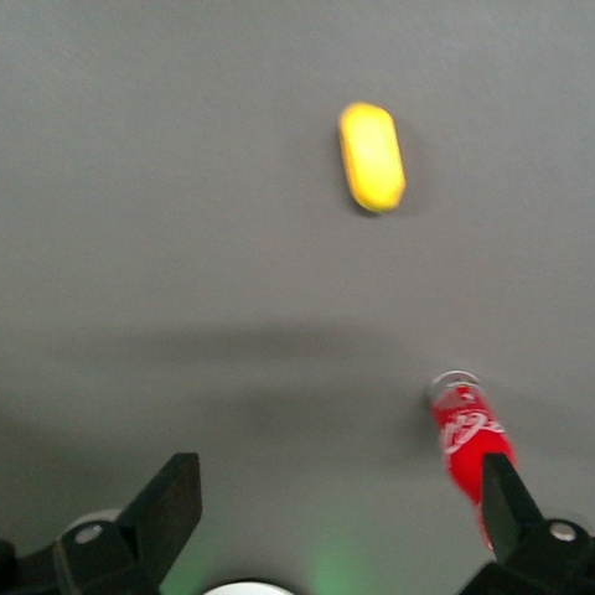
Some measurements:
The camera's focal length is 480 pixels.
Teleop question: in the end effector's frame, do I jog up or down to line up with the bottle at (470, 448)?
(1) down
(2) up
(1) down

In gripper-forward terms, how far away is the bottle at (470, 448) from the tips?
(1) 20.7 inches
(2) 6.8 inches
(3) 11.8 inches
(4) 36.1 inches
(2) 6.8 inches

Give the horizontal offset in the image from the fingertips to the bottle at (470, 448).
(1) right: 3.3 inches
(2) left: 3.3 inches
(1) right: 3.3 inches

